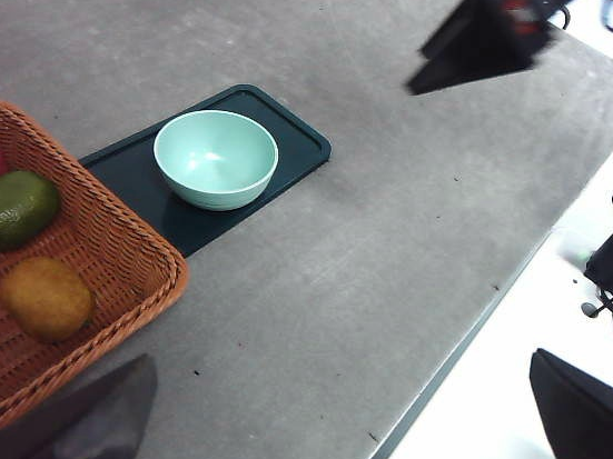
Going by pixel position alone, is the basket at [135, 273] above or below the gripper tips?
Above.
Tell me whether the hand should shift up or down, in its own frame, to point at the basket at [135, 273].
Down.
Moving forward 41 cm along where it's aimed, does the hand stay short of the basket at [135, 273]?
No.
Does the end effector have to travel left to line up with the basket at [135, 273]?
Yes.
